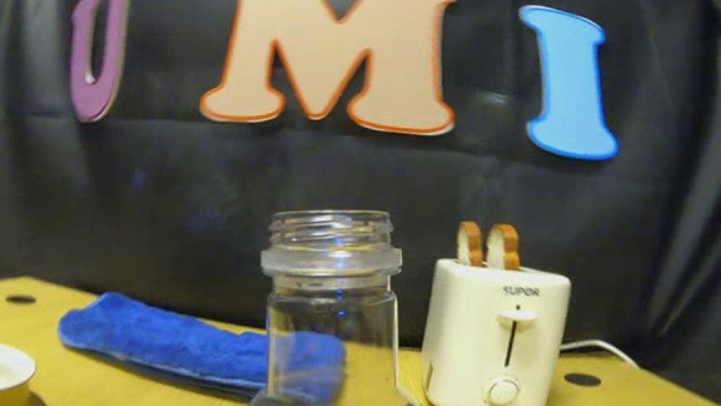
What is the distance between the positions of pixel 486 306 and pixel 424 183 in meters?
0.283

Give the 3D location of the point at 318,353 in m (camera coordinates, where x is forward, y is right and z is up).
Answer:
(0.095, -0.010, -0.043)

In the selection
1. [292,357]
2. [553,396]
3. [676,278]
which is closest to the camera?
[292,357]

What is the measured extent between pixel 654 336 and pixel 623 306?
0.375 feet

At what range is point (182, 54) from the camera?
616mm

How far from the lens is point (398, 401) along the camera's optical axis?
0.102m

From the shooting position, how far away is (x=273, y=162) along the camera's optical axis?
616 mm

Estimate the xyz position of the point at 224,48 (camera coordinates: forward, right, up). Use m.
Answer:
(0.616, -0.227, 0.306)

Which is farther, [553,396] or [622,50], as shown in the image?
[622,50]

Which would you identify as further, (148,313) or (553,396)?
(148,313)

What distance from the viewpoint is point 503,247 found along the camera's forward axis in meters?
0.478

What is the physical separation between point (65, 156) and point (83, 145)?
2.08 inches

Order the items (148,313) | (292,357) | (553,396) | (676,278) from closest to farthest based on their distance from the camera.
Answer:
(292,357), (553,396), (148,313), (676,278)

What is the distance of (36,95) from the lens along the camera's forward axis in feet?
2.093

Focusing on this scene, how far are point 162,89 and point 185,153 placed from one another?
14.2 centimetres

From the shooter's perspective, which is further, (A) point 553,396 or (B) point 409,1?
(B) point 409,1

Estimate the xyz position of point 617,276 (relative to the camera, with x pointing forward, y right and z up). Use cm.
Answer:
(58.8, 45.2, -13.3)

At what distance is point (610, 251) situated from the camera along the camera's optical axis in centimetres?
59.0

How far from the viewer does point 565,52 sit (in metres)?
0.617

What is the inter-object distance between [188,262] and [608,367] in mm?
743

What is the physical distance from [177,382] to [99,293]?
1.310ft

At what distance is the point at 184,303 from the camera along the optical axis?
24.64 inches

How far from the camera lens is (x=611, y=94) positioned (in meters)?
0.607
